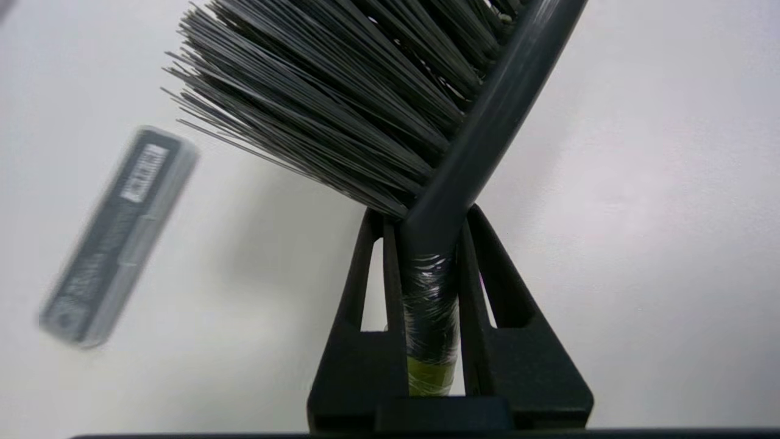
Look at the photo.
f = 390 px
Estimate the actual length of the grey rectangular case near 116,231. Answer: About 129 millimeters.
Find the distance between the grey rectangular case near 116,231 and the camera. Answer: Roughly 226 millimeters from the viewpoint.
